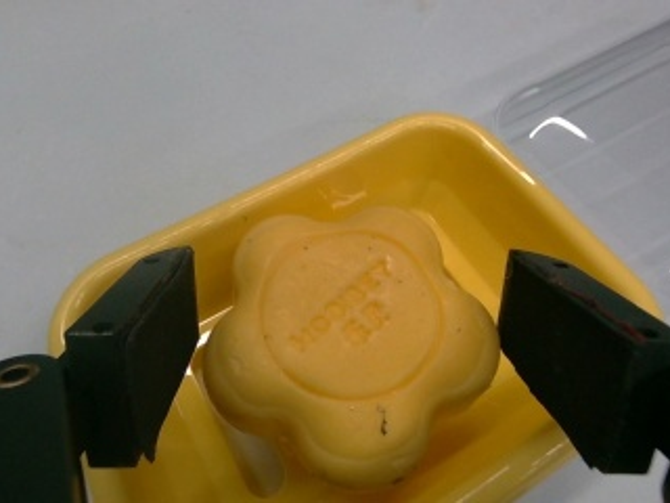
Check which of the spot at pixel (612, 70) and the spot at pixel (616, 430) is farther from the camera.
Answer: The spot at pixel (612, 70)
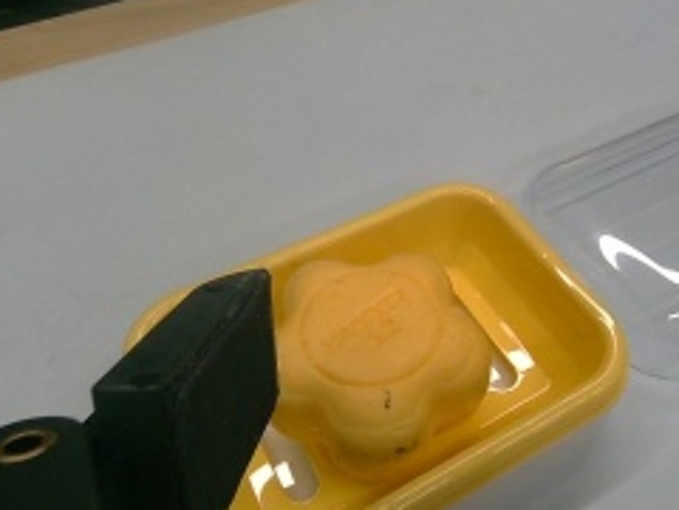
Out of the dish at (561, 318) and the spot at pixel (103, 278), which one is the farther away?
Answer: The spot at pixel (103, 278)
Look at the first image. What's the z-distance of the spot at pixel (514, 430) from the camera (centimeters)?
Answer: 10.0 centimetres
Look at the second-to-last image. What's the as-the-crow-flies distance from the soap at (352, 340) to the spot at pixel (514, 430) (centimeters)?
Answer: 4.1 centimetres
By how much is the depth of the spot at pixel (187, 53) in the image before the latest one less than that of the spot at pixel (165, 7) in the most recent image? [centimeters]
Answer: 20.0 centimetres
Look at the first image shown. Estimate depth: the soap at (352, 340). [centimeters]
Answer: 9.3 centimetres
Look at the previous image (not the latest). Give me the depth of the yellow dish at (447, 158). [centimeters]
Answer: 13.9 centimetres
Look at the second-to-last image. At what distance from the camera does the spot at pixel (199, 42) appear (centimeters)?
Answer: 20.2 centimetres
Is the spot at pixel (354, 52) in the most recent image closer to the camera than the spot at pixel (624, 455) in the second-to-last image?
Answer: No
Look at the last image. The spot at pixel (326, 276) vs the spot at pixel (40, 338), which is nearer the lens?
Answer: The spot at pixel (326, 276)
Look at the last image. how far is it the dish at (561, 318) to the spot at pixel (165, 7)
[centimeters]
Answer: 32.5 centimetres
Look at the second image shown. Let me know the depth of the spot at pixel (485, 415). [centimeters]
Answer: 18.3 centimetres
